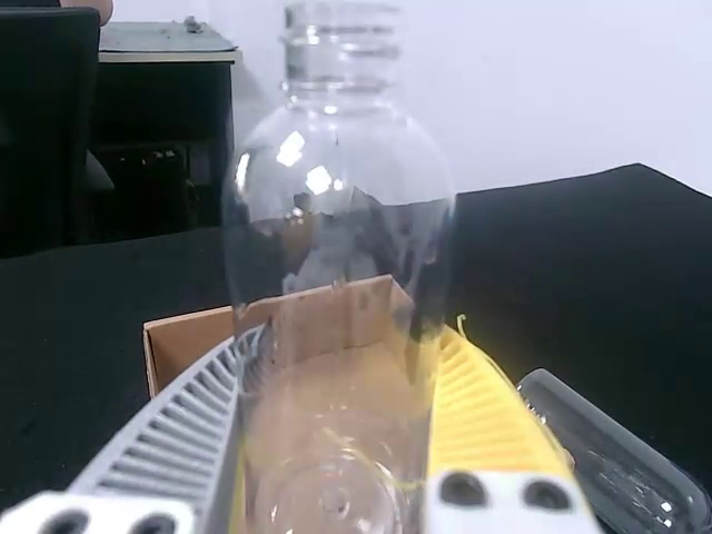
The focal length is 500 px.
How much distance separates the camera from the bottle at (333, 277) in inches? Tell me briefly.
The z-distance from the camera to the bottle at (333, 277) is 3.6 in.
What's the depth of pixel (501, 466) in this frame in inches? Tell me briefly.
The range from the camera to pixel (501, 466) is 3.3 in.
between pixel (678, 446) and pixel (32, 343) which is further from camera
Tell me briefly.
When pixel (678, 446) and pixel (32, 343) are compared by camera distance, the farther is pixel (32, 343).
